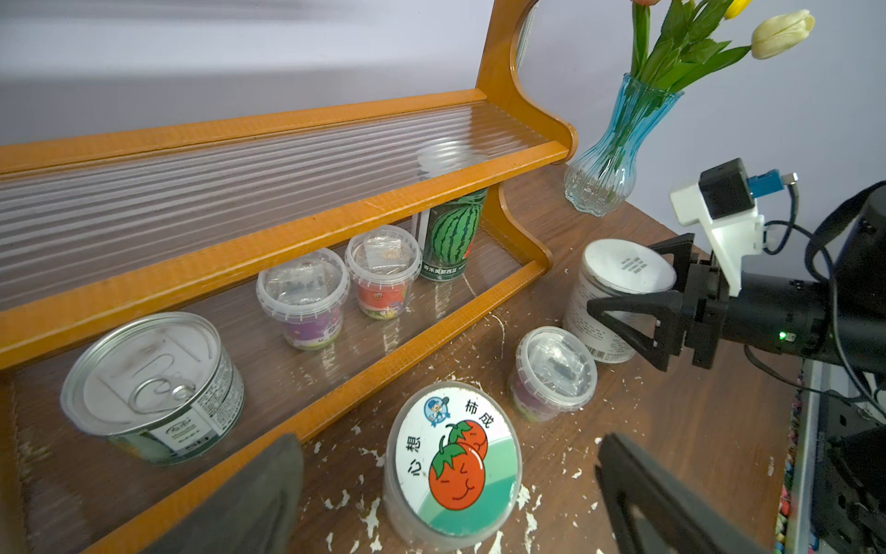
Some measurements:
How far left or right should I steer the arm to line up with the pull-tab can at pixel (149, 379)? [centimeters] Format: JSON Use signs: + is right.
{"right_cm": -18.0}
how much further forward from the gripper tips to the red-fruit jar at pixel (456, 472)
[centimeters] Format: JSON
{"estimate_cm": 5.0}
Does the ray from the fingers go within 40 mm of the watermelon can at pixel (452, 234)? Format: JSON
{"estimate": true}
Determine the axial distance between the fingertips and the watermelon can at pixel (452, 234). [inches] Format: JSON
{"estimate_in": 9.3}
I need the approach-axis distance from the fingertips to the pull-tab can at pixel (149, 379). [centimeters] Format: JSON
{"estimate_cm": 7.9}
